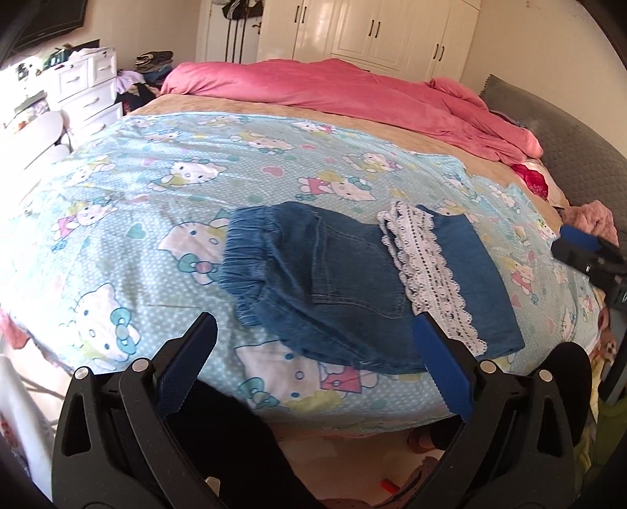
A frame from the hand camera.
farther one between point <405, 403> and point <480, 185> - Point <480, 185>
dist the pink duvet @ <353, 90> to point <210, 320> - 86.0 cm
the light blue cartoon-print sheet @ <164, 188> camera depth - 30.1 cm
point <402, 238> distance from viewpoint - 26.7 cm
